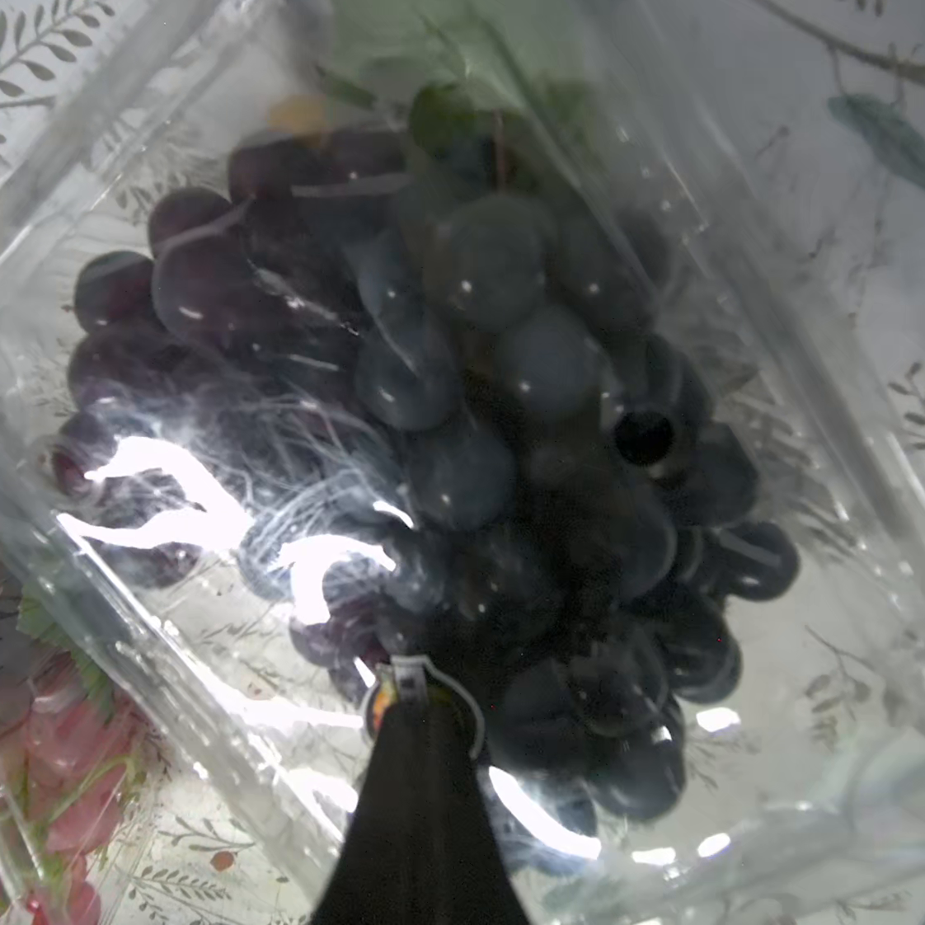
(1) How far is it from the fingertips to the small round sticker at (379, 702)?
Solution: about 0.011 meters
